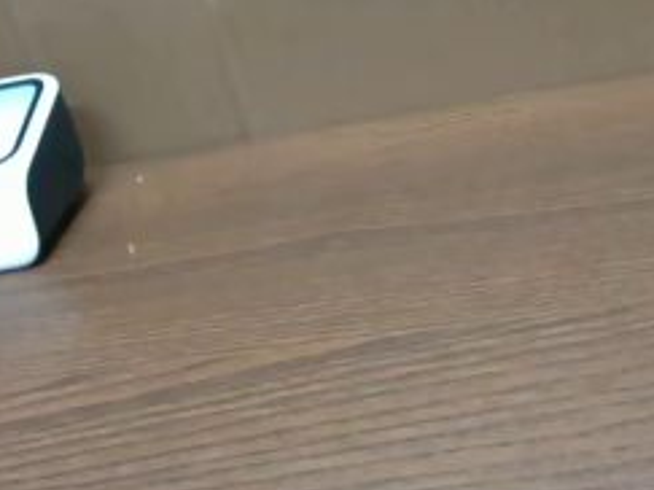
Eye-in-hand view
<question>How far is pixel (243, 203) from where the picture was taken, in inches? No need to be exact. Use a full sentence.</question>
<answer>Pixel (243, 203) is at a depth of 23 in.</answer>
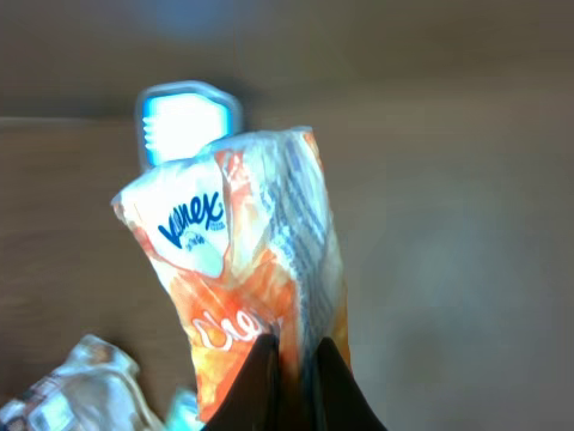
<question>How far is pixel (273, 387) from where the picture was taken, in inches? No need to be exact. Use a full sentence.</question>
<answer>Pixel (273, 387) is at a depth of 3 in.</answer>
